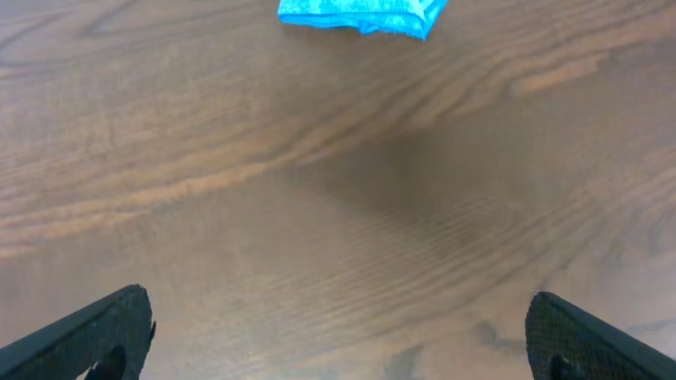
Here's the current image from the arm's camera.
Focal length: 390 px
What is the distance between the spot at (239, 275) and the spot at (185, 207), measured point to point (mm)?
Somewhere around 83 mm.
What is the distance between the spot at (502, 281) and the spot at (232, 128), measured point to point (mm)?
Somewhere around 281 mm.
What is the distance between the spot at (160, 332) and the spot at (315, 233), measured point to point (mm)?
Somewhere around 148 mm.
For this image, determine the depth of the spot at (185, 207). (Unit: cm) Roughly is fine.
Around 35 cm.
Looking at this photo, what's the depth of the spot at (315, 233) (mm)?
Estimated at 339 mm.
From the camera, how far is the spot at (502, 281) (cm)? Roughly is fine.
32 cm, roughly.
